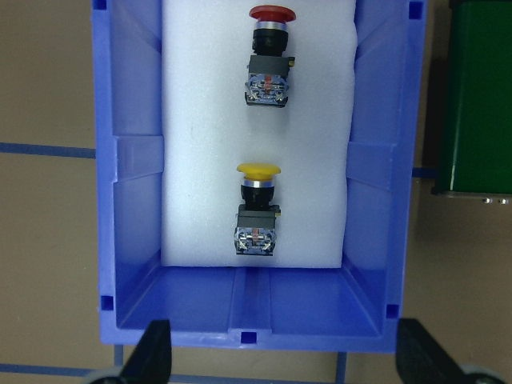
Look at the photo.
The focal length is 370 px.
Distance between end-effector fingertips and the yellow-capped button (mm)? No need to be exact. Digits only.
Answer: 169
